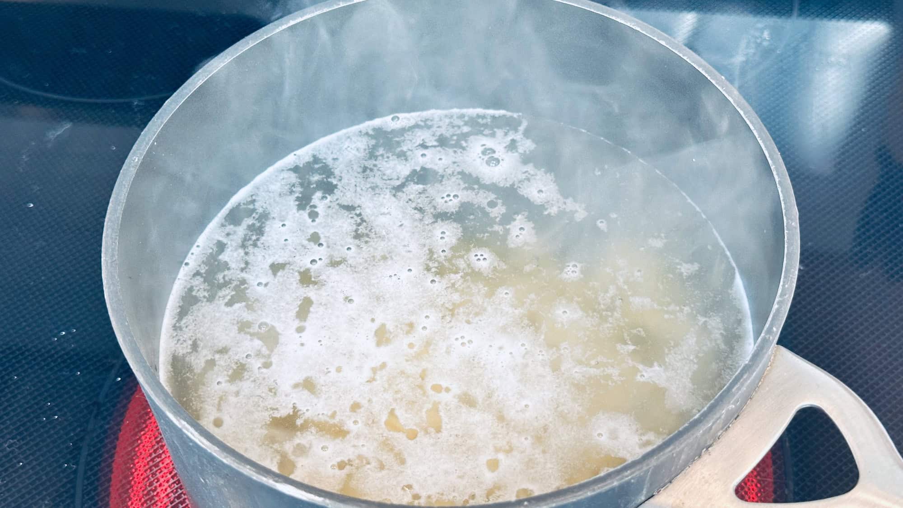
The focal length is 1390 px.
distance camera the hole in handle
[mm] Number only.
433
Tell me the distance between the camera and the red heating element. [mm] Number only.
433
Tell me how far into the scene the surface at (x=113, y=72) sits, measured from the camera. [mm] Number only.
519
